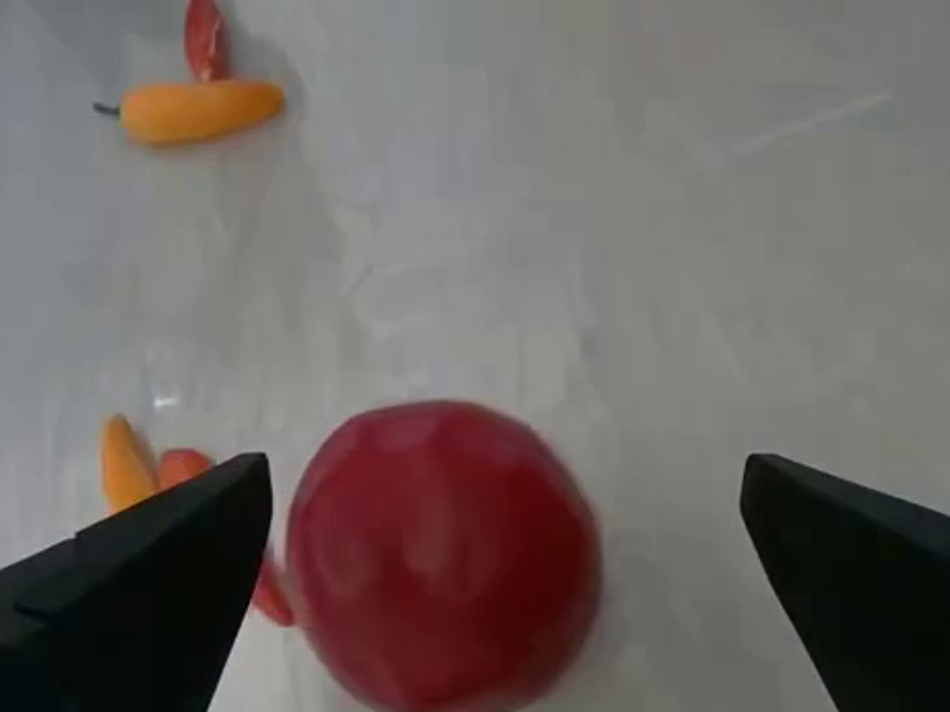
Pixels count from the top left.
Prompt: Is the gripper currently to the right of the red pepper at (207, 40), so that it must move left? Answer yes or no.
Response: Yes.

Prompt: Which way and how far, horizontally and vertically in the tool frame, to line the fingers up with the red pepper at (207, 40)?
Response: Left by 9.9 centimetres and up by 8.8 centimetres.

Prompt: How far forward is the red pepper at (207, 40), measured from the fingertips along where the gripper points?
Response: 17.0 centimetres.

